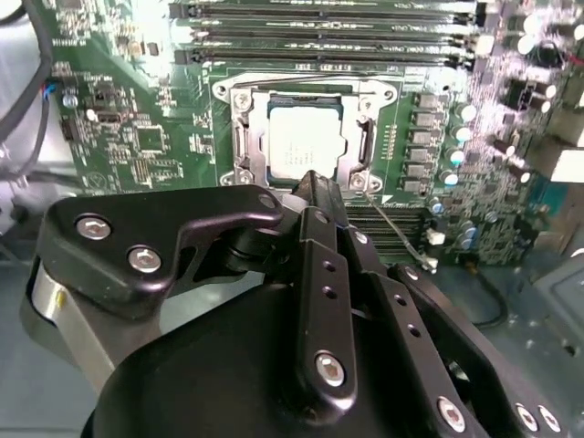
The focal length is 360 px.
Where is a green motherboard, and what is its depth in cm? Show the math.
Position in the image: (418, 102)
Edges: (63, 131), (547, 131)
Size in the image = 547 - 63 = 484 px
Real size ≈ 29.1 cm
Depth = focal length × real size / size in the image = 360 × 29.1 / 484 = 21.6 cm
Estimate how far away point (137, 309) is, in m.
0.071
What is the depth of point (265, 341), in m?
0.074
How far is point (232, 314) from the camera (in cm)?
7.6
